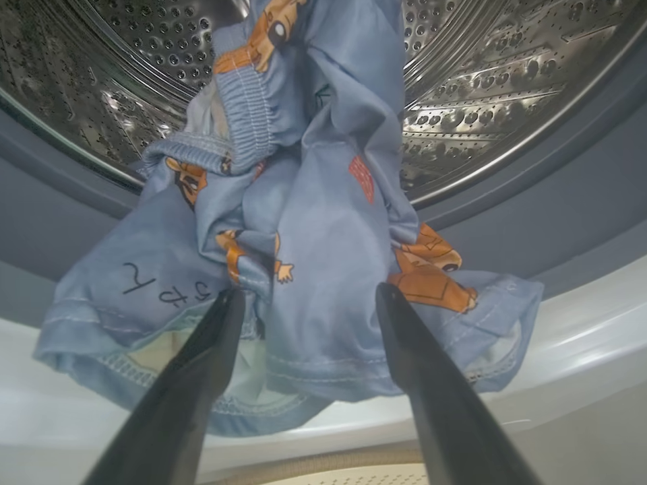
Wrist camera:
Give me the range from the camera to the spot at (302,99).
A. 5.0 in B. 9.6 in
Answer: A. 5.0 in
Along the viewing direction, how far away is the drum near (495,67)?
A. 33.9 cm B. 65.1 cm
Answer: A. 33.9 cm
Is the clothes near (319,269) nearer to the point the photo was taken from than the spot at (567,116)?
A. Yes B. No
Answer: A. Yes
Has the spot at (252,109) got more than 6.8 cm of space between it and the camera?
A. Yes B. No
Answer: A. Yes
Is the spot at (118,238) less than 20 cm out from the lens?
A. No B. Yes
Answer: B. Yes
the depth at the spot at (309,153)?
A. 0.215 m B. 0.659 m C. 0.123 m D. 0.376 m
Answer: C. 0.123 m
